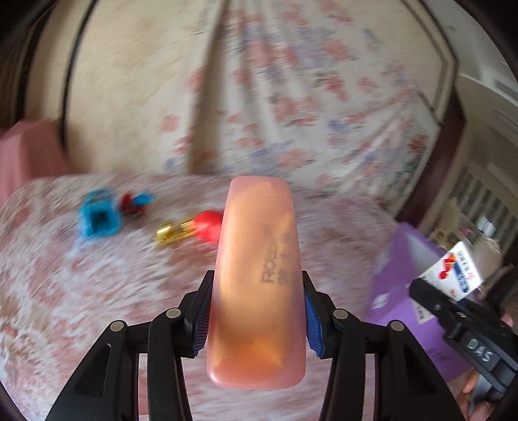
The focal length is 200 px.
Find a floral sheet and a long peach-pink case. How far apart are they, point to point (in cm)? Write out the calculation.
Floral sheet: pixel (295, 92), depth ≈ 60.7 cm
Long peach-pink case: pixel (256, 341), depth ≈ 8.2 cm
Difference in the image plane ≈ 55.6 cm
Depth difference = 60.7 - 8.2 = 52.5 cm
Distance = sqrt(difference in the image plane^2 + depth difference^2) = sqrt(55.6^2 + 52.5^2) = 76.5 cm
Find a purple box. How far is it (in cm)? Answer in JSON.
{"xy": [409, 253], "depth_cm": 26.9}
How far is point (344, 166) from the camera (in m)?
0.907
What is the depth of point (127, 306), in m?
0.187
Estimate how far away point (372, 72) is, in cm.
59.6
